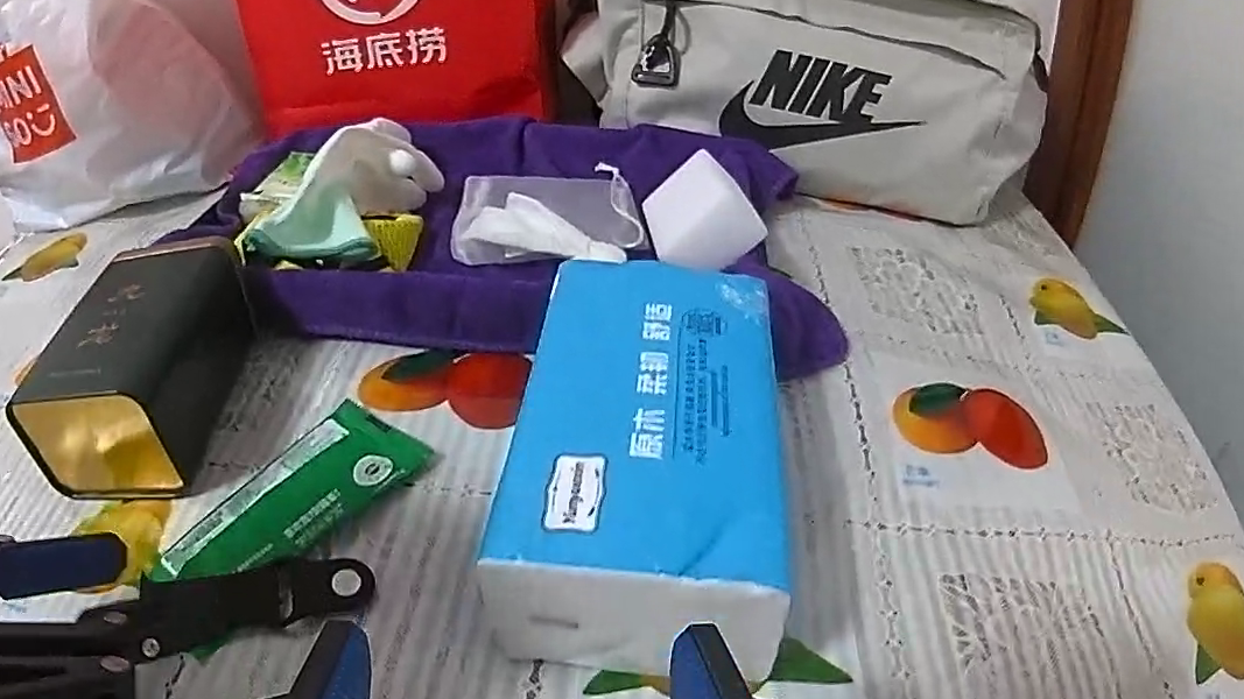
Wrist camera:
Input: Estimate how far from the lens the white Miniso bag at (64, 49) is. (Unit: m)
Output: 0.376 m
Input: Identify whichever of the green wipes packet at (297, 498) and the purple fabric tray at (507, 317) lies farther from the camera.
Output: The purple fabric tray
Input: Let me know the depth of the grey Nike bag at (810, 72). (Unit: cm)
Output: 39.4 cm
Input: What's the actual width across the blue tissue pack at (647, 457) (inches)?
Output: 3.3 in
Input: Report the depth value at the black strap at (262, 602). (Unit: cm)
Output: 23.8 cm
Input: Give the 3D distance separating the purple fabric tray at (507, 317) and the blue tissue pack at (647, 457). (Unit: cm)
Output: 14.1 cm
